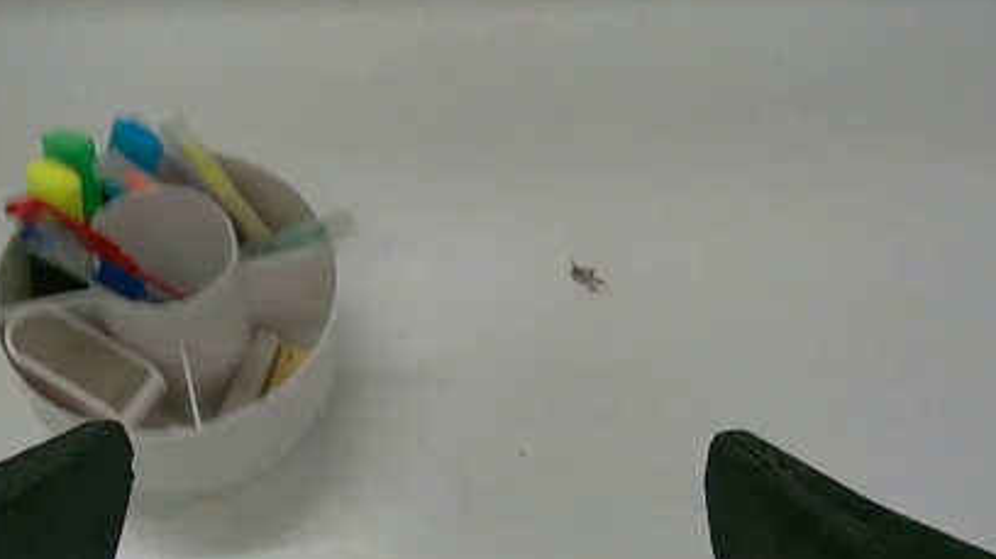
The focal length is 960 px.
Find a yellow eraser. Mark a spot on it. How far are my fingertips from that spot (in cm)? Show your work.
Where the fingertips would meet: pixel (411, 444), depth ≈ 14.9 cm
Yellow eraser: pixel (52, 184), depth ≈ 39.7 cm
Forward = object depth - fingertip depth = 39.7 - 14.9 = 24.8 cm
Right of the fingertips ≈ -15.9 cm
Down from the fingertips ≈ -8.0 cm
Distance = √(forward² + right² + down²) = √(24.8² + (-15.9)² + (-8.0)²) = 30.5 cm
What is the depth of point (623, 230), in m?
0.567
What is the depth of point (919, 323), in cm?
55.4
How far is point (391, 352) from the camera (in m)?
0.510
